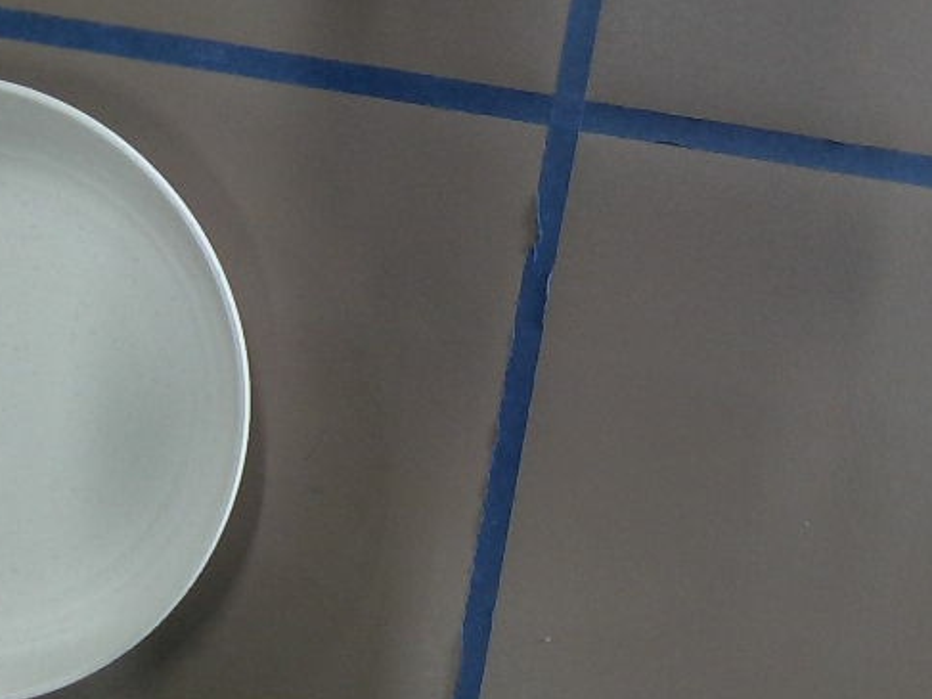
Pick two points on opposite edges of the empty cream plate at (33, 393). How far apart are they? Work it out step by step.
Real span ≈ 19.2 cm
Edge pixels: (65, 104), (65, 686)
Apparent span = 686 − 104 = 582 px
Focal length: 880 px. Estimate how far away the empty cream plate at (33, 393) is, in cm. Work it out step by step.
Depth = focal length × real span ÷ apparent span = 880 × 19.2 ÷ 582 = 29.0 cm
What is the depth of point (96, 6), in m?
0.300
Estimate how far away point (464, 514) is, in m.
0.306
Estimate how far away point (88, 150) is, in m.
0.290
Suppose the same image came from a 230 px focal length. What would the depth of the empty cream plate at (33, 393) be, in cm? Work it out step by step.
Depth = focal length × real span ÷ apparent span = 230 × 19.2 ÷ 582 = 7.6 cm
